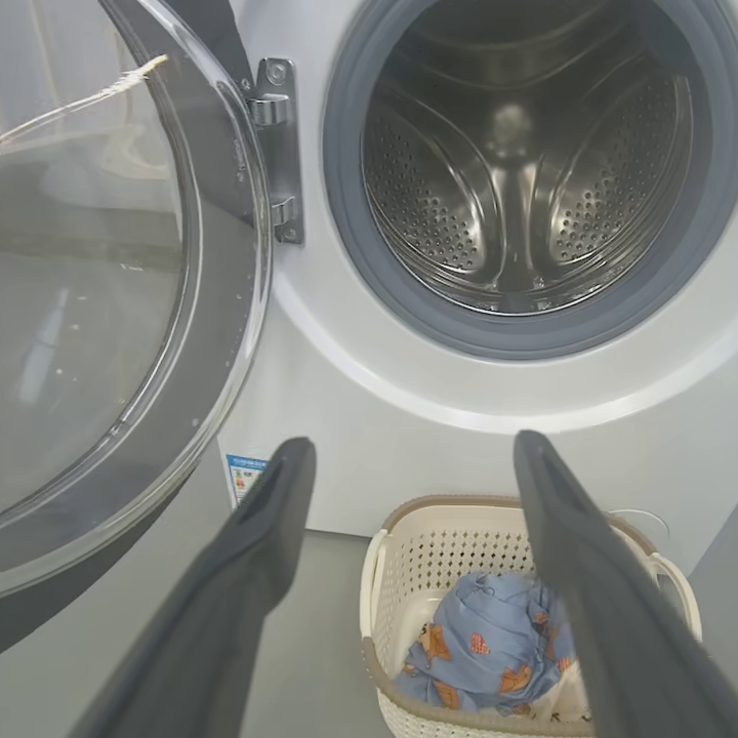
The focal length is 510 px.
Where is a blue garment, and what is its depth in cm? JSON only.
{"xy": [490, 657], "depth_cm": 46.0}
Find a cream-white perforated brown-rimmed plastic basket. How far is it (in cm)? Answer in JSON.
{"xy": [449, 536], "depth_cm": 55.3}
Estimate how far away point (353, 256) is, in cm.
43.5
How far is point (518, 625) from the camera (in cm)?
46.8
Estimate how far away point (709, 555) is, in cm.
65.4
